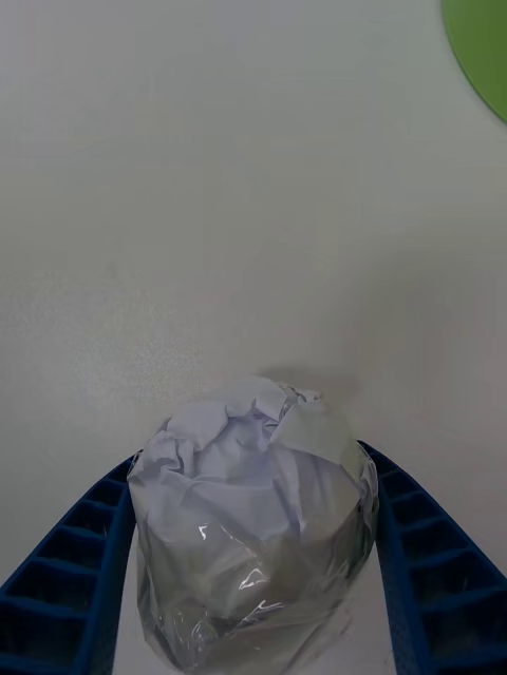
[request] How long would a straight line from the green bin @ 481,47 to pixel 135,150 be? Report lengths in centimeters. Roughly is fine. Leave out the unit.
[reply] 14
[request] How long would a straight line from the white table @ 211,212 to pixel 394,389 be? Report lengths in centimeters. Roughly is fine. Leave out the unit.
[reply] 10
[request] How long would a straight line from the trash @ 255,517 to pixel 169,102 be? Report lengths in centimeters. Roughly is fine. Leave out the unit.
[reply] 16
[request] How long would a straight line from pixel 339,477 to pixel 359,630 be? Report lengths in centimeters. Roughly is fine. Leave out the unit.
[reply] 10
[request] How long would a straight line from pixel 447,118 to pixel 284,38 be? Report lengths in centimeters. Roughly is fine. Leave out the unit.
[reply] 7
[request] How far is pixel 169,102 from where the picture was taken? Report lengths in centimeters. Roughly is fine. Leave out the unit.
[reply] 16
